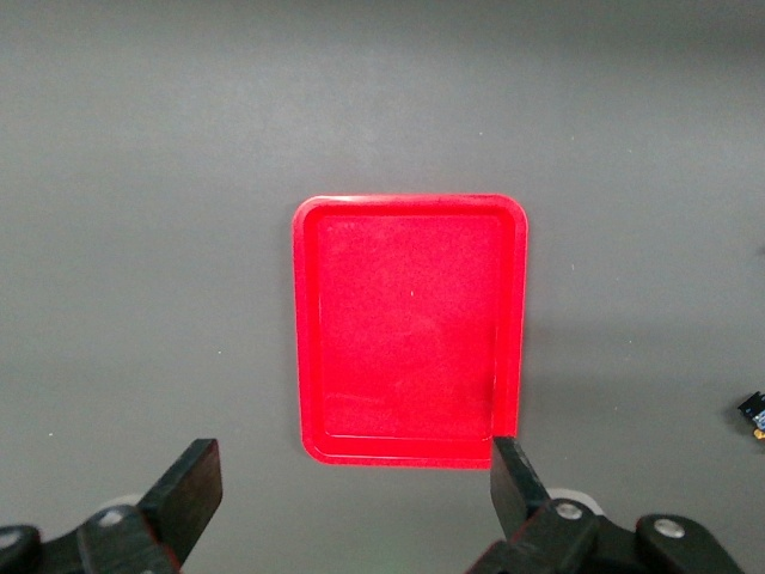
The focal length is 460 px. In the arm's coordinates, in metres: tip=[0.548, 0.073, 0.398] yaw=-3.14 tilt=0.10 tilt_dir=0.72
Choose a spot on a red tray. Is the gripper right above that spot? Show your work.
Red tray: pixel (410, 281)
Spot straight below the gripper: (403, 291)
Gap right in the picture ≈ 0.008 m
Gap up in the picture ≈ 0.012 m
Picture right, in the arm's axes = (cos(yaw), sin(yaw)) = (cos(-3.14), sin(-3.14)) = (-1.000, -0.002)
Picture up, in the arm's axes = (-sin(yaw), cos(yaw)) = (0.002, -1.000)
Move = gap right × picture right + gap up × picture up = 0.008 × (-1.000, -0.002) + 0.012 × (0.002, -1.000) = (-0.008, -0.012) m
New position = tip + move = (0.548, 0.073) + (-0.008, -0.012) = (0.540, 0.061) m
Distance to move = √((-0.008)² + (-0.012)²) = 0.014 m
Lined up (within 0.02 m)? 0.014 < 0.02, so yes
